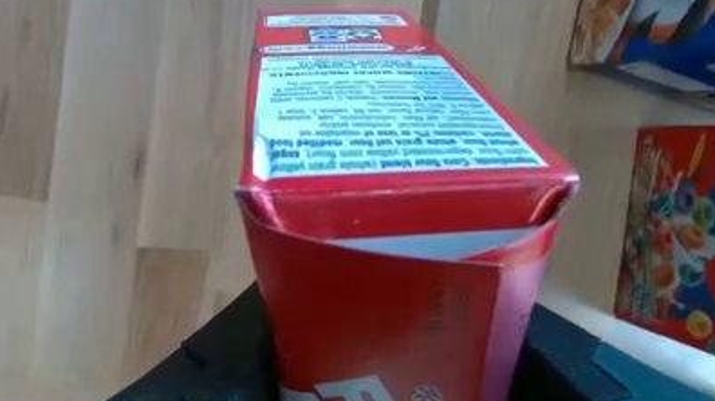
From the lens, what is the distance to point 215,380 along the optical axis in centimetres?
6.5

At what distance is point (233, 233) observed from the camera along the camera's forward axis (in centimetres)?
31.7

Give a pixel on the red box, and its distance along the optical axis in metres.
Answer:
(394, 322), 0.067 metres

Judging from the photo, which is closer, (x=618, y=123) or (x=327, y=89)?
(x=327, y=89)

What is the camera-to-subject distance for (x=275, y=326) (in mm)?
70

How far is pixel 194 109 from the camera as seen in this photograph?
0.988 ft

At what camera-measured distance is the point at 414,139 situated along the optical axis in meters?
0.072

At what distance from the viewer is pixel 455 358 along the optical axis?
0.070 metres

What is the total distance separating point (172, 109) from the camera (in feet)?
0.973

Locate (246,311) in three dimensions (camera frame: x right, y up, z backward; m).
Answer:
(-0.017, -0.017, -0.086)

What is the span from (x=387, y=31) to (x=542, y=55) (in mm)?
106

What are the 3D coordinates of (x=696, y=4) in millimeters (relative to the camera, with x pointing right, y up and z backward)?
(88, 51, -157)

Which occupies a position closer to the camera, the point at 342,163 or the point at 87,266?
the point at 342,163

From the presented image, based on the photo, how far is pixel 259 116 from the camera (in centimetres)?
8.0

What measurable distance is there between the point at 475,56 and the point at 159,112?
17.2 cm

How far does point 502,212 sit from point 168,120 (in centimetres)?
26.2

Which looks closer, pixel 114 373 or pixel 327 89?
pixel 327 89

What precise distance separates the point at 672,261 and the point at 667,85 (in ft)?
0.190
